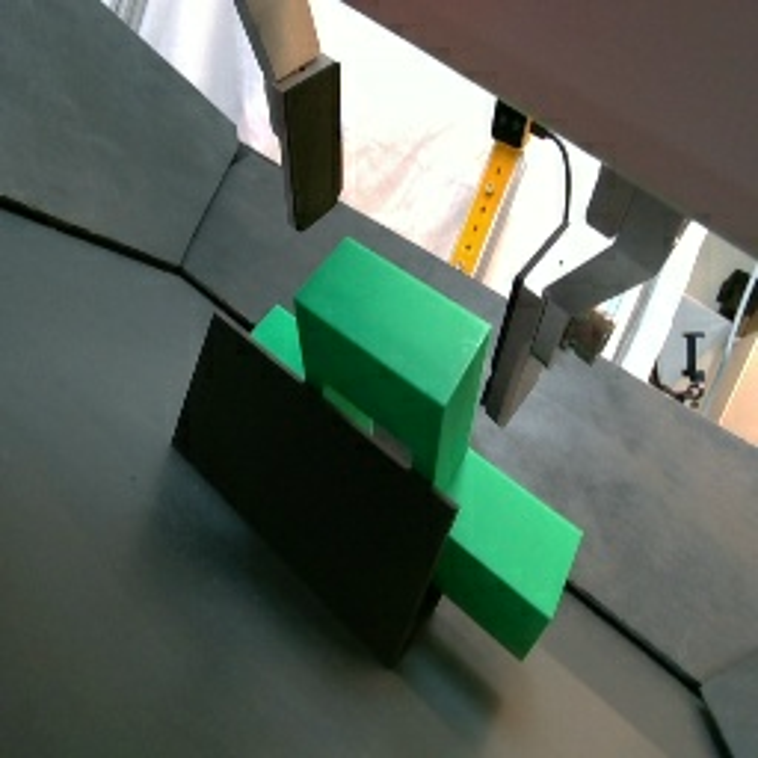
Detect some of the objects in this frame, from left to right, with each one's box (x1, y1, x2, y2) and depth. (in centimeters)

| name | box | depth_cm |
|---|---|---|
| black rectangular panel | [175, 317, 456, 663] | 16.7 |
| green block | [252, 305, 373, 435] | 22.6 |
| green block | [296, 240, 489, 483] | 14.5 |
| green block | [435, 450, 583, 657] | 17.2 |
| yellow metal bar | [450, 142, 524, 275] | 56.5 |

